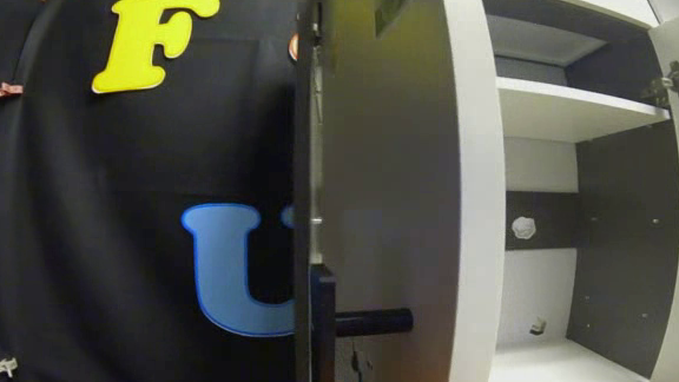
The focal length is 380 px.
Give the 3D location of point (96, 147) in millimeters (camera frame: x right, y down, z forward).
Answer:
(-361, -82, 478)

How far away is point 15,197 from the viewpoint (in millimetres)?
459

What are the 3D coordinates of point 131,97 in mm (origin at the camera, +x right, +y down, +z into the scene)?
(-306, -166, 486)

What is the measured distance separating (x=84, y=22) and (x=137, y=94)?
223 millimetres

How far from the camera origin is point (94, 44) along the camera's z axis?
48.4 cm

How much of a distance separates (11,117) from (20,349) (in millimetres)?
476

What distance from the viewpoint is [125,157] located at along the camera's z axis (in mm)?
482

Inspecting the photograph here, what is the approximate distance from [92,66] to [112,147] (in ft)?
0.558

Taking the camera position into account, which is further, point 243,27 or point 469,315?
point 243,27

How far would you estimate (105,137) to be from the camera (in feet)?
1.575

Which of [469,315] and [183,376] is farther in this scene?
[183,376]

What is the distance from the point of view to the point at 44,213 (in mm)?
463

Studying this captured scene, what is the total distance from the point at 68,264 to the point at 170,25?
1.479 feet

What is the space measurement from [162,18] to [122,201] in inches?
13.12

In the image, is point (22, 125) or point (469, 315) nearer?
point (469, 315)

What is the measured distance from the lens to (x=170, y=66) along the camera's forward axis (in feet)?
1.618

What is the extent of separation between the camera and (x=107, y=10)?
486mm

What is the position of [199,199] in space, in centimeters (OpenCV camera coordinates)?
(-19.0, 1.1, 48.8)

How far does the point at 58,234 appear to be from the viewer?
0.464 metres

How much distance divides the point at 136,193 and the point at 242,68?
25.1 cm

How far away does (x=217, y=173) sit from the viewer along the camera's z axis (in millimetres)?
491
